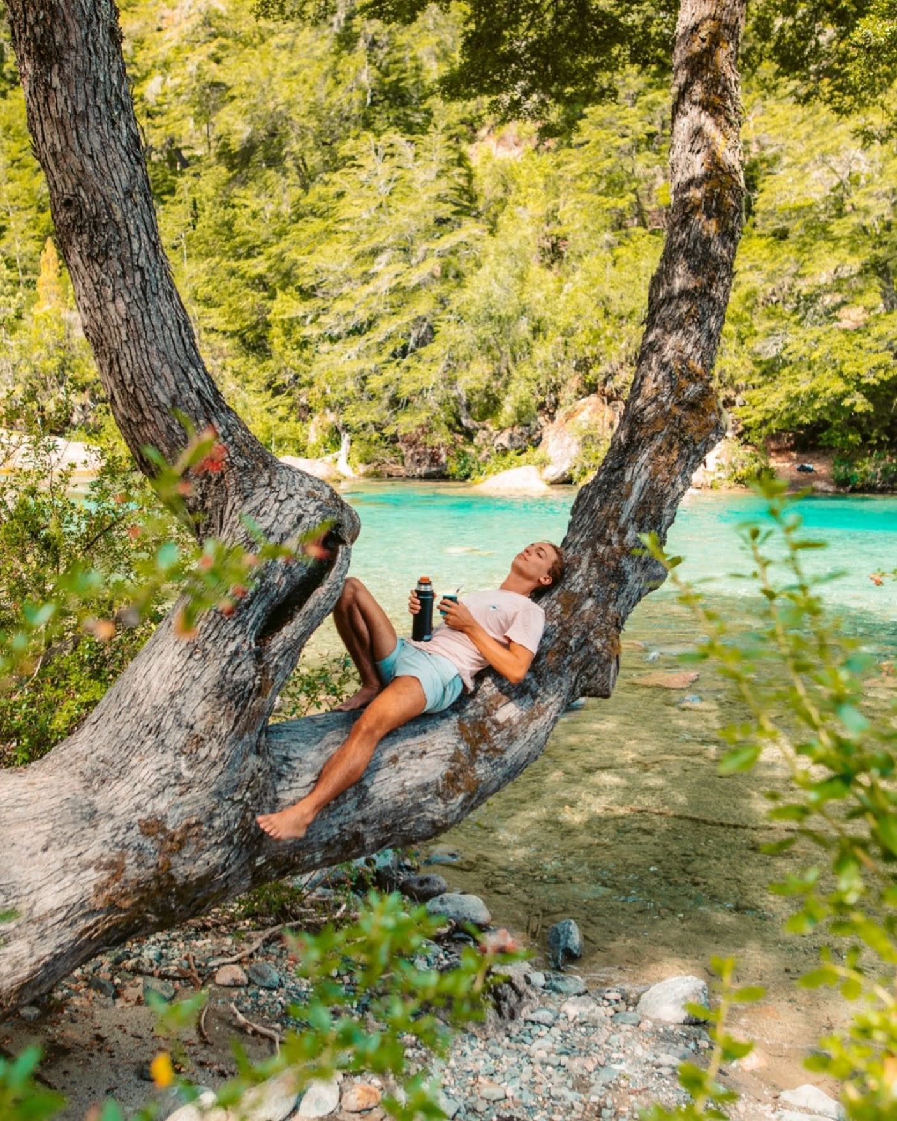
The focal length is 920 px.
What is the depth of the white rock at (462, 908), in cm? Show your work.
Endpoints: (425, 904), (490, 915)
Real span ≈ 32.8 cm
Span in the image = √((490 − 425)² + (915 − 904)²) = 66 px
Depth = focal length × real span / span in the image = 920 × 32.8 / 66 = 457.2 cm
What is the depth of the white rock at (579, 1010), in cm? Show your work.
Endpoints: (560, 1009), (601, 1009)
Real span ≈ 17.3 cm
Span in the image = 601 − 560 = 41 px
Depth = focal length × real span / span in the image = 920 × 17.3 / 41 = 388.2 cm
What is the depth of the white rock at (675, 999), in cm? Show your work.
Endpoints: (638, 1001), (708, 1001)
Real span ≈ 29.7 cm
Span in the image = 708 − 638 = 70 px
Depth = focal length × real span / span in the image = 920 × 29.7 / 70 = 390.3 cm
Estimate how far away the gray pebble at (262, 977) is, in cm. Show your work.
Endpoints: (247, 976), (280, 976)
Real span ≈ 13.6 cm
Span in the image = 280 − 247 = 33 px
Depth = focal length × real span / span in the image = 920 × 13.6 / 33 = 379.2 cm
